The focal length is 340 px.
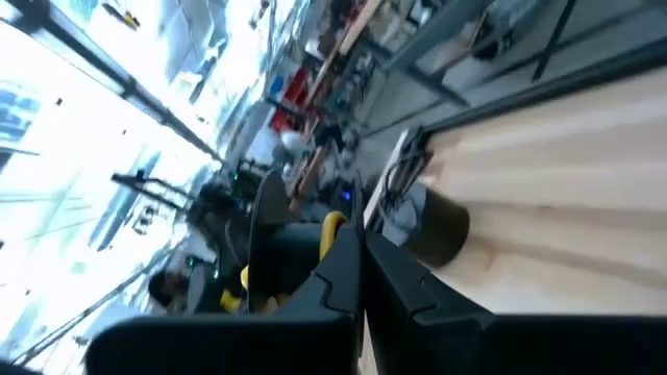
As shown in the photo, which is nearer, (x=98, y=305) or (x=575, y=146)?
(x=575, y=146)

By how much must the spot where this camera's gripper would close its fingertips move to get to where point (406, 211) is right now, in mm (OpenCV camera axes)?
(91, 18, 350)

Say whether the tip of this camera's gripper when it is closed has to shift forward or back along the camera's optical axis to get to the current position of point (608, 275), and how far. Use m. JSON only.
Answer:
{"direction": "forward", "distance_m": 0.152}

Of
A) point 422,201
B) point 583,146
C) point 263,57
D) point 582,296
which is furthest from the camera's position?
point 263,57

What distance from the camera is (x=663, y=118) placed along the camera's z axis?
281mm

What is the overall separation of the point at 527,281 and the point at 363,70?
5.431 m

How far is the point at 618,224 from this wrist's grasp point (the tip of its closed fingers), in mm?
278

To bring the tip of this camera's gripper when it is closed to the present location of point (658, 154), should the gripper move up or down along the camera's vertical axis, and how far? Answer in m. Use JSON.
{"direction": "up", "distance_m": 0.043}

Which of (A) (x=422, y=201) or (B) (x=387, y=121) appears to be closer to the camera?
(A) (x=422, y=201)

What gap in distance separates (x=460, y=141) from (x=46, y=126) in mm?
3216

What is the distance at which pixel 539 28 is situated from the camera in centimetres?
203.5

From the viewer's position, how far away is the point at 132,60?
3.363 meters

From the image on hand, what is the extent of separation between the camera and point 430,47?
170.9 cm

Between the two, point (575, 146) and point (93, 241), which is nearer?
point (575, 146)

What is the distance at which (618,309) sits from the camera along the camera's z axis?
0.245 m

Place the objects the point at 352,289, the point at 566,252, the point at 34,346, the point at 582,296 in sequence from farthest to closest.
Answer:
the point at 34,346, the point at 566,252, the point at 582,296, the point at 352,289

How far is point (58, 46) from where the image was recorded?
71.11 inches

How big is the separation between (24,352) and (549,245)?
514.0 centimetres

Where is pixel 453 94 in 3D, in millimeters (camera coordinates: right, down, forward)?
(761, -567, 2102)

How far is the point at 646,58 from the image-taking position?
0.307m

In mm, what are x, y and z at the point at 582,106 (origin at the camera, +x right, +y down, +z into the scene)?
(274, -86, 367)

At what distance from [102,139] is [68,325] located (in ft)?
7.621

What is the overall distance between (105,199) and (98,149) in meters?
0.799

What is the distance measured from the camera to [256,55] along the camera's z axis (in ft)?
16.633

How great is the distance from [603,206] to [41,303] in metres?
4.999

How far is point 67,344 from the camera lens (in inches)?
155.90

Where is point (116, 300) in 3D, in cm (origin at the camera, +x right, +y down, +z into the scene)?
(-278.8, 149.4, 432.9)
